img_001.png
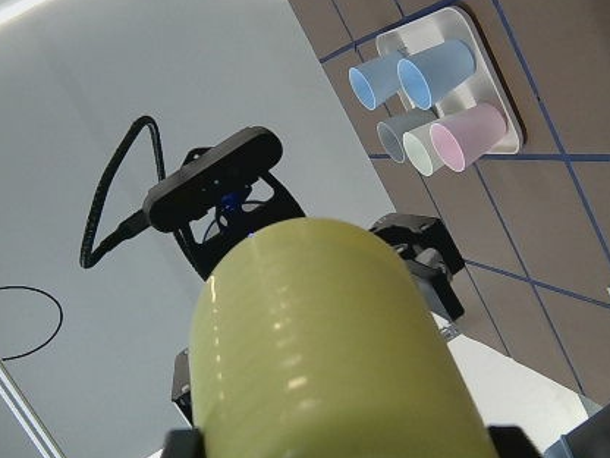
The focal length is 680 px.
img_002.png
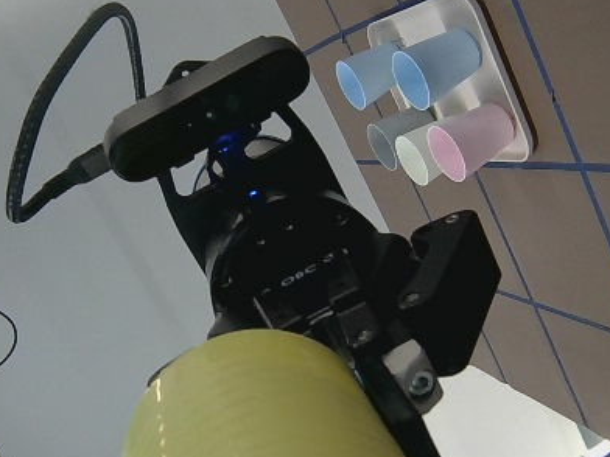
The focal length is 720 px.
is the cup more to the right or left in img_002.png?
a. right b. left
a
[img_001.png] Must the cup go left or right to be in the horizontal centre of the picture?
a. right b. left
b
